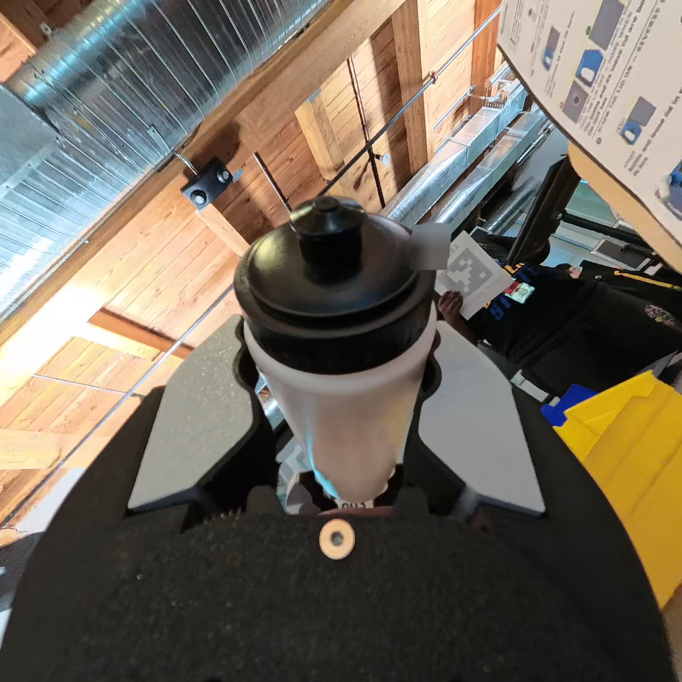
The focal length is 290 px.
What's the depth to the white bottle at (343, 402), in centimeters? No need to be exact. I'd say 9 centimeters.
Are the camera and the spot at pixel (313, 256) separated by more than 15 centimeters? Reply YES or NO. NO
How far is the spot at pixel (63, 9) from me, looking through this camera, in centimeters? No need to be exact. The depth is 147 centimeters.
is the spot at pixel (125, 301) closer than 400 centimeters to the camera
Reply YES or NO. YES
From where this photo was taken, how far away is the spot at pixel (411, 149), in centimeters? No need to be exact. Approximately 359 centimeters.
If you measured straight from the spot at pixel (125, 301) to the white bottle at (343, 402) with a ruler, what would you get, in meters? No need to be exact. Estimated: 2.99 meters.
